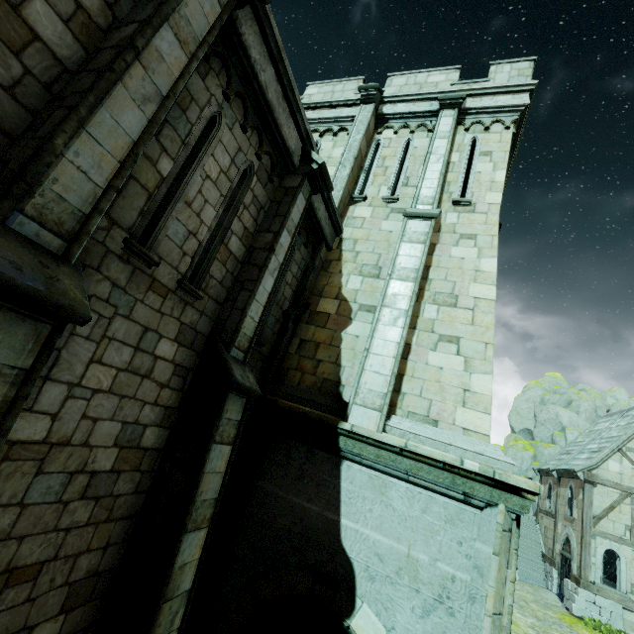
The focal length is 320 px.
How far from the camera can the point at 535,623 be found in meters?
14.5

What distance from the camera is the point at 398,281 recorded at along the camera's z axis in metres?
7.36

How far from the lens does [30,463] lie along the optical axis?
3.12m

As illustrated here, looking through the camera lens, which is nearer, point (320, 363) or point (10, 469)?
point (10, 469)

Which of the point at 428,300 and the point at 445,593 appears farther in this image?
the point at 428,300

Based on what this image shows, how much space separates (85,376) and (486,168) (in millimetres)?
10139

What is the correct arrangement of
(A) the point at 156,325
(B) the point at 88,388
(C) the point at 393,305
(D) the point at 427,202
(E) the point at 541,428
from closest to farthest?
1. (B) the point at 88,388
2. (A) the point at 156,325
3. (C) the point at 393,305
4. (D) the point at 427,202
5. (E) the point at 541,428

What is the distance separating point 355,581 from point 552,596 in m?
23.5

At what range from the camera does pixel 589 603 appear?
1698 centimetres

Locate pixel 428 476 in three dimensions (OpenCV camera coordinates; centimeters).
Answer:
(194, 278, 551)

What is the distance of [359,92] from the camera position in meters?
11.3

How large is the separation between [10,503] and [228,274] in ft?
12.5

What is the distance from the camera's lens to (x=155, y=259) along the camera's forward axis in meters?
4.02

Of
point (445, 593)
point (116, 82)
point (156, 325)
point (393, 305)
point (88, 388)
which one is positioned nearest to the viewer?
point (116, 82)

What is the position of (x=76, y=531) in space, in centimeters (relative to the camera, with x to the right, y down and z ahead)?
(-275, 245, 362)

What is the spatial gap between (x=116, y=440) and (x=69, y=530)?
0.98 m

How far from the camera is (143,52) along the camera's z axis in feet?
10.1

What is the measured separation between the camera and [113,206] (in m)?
3.55

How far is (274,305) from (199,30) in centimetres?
466

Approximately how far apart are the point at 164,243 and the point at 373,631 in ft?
22.0

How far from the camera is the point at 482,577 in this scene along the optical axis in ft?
15.9

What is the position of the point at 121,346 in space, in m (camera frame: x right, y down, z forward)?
(-2.40, 0.36, 3.88)

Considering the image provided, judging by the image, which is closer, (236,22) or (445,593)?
(236,22)
